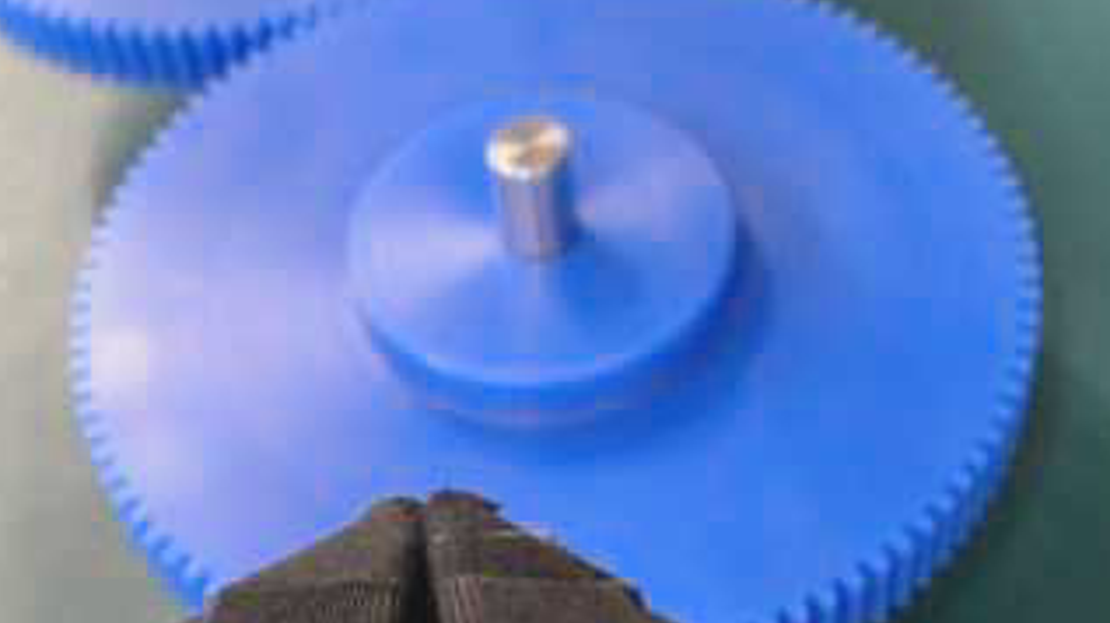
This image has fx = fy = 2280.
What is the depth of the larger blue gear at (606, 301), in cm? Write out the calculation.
True span ≈ 14.7 cm
Edges: (91, 244), (1034, 350)
Span in pixels = √((1034 − 91)² + (350 − 244)²) = 949 px
Distance = focal length × true span ÷ span in pixels = 2280 × 14.7 ÷ 949 = 35.3 cm
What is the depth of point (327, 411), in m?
0.340
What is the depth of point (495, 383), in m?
0.327
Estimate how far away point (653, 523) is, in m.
0.321
